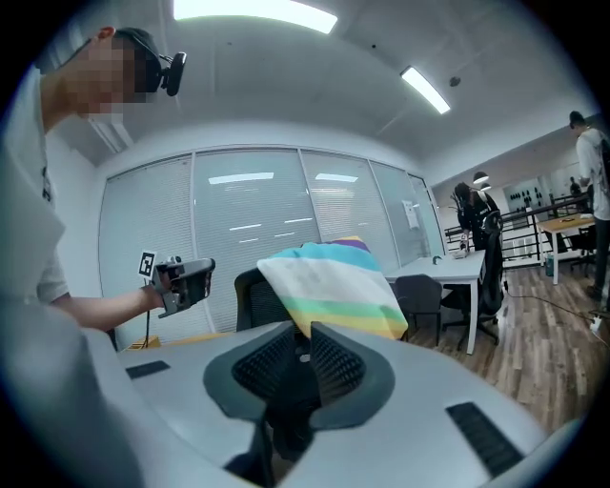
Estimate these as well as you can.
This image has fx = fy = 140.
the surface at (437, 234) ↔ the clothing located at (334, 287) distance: 3.5m
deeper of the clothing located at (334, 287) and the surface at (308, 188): The surface at (308, 188)
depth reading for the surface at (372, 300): 0.2m
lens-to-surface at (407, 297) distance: 1.1m
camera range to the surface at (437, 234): 2.3m
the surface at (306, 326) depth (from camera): 0.2m
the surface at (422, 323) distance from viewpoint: 1.4m
